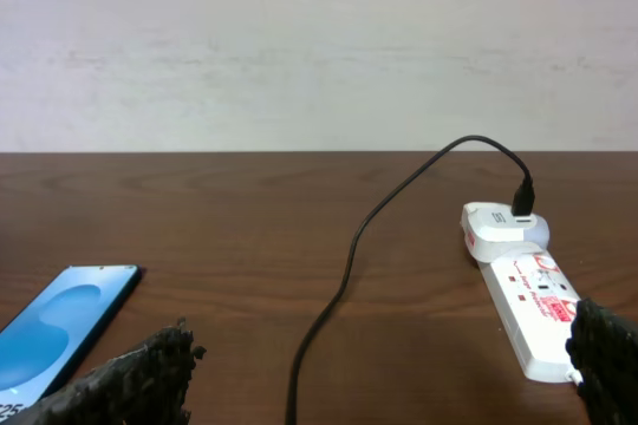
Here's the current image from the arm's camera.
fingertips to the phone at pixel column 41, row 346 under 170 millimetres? No
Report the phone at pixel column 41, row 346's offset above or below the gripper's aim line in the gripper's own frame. Down 140 millimetres
